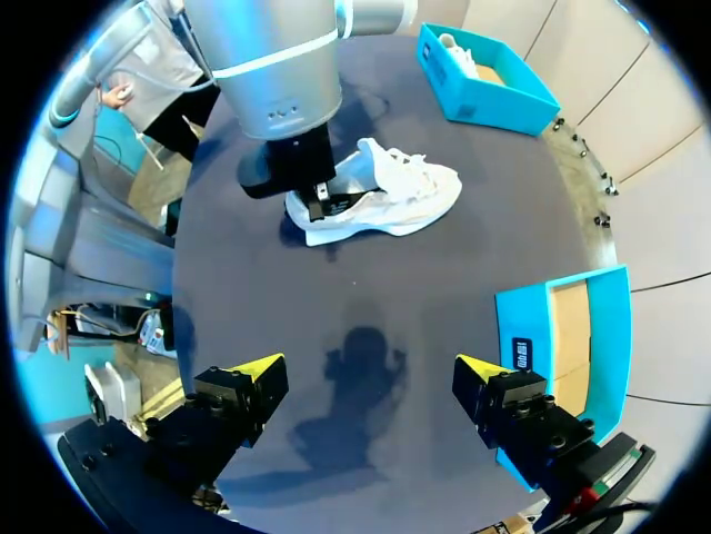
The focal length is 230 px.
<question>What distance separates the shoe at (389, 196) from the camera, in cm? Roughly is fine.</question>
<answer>30 centimeters</answer>
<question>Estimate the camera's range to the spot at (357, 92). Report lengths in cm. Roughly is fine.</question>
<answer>46 centimeters</answer>
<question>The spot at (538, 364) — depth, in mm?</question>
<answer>255 millimeters</answer>
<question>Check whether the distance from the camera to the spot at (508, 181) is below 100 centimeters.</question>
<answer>yes</answer>
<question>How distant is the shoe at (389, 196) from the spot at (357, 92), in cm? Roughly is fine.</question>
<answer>39 centimeters</answer>
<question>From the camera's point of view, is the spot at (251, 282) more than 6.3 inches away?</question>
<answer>yes</answer>
